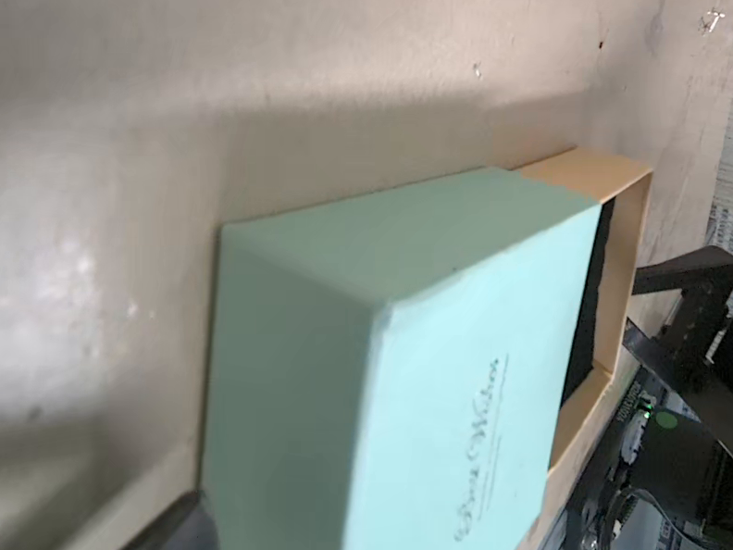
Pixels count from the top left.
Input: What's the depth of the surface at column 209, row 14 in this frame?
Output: It's about 9.3cm away.
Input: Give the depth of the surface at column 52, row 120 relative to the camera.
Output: Maybe 8.5cm.
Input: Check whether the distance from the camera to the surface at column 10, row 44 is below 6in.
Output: yes
